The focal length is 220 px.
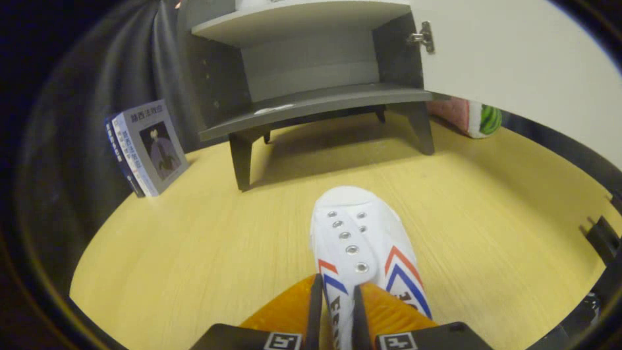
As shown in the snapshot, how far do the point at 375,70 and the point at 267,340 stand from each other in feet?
2.014

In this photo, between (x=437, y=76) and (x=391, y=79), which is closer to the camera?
(x=437, y=76)

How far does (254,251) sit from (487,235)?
0.250 m

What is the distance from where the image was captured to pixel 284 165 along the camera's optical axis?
42.4 cm

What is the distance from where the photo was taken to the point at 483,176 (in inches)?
9.56

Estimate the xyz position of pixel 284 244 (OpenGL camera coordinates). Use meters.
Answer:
(-0.030, -0.085, -0.220)

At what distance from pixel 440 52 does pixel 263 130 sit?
1.024 feet

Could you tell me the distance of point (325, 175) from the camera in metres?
0.347

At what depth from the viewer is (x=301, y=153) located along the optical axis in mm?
467

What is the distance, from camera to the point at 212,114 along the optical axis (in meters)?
0.301

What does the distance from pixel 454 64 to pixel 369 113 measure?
1.726 feet

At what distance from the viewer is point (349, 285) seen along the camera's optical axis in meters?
0.119

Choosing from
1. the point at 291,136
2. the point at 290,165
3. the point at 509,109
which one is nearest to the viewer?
the point at 509,109

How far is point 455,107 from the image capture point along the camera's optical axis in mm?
409

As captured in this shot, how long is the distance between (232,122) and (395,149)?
0.963ft

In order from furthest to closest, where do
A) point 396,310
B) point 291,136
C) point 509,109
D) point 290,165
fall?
point 291,136, point 290,165, point 509,109, point 396,310

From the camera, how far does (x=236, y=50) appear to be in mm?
418

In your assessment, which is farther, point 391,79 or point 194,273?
point 391,79

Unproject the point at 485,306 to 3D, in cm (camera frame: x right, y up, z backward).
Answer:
(12.8, -11.2, -9.1)

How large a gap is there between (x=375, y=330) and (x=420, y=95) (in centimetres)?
32.2

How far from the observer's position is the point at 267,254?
0.689 ft

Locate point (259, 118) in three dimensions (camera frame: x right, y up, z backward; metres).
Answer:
(-0.071, 0.089, -0.282)
